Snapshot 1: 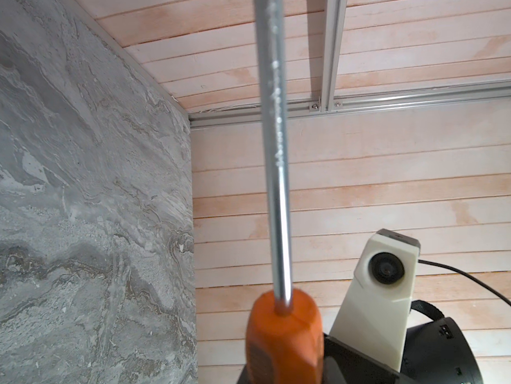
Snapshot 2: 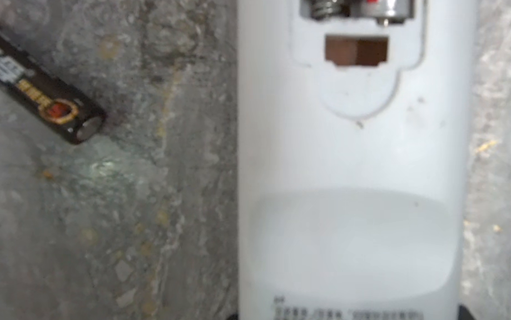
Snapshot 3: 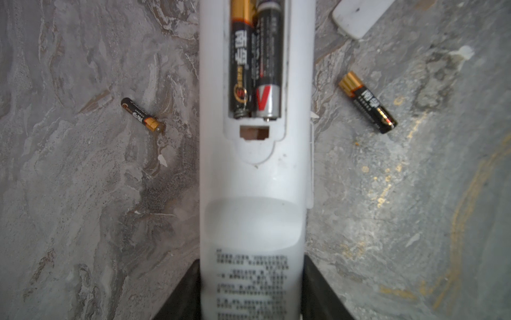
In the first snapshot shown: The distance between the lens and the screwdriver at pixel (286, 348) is 63 mm.
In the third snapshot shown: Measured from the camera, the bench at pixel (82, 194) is 204 mm away.
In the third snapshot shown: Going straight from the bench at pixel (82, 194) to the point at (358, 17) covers 299 mm.
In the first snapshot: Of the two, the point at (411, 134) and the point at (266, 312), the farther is the point at (411, 134).
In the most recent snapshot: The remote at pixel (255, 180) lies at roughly 74 mm from the camera.
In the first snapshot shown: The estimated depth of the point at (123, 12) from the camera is 503 mm.
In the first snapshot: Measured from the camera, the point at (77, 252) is 391 mm away.
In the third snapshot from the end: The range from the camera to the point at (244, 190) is 801 mm.
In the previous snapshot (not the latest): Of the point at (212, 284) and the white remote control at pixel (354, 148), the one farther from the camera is the point at (212, 284).
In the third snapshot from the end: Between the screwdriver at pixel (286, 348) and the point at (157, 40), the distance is 607 mm.
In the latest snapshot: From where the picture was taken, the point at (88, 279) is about 219 mm away.
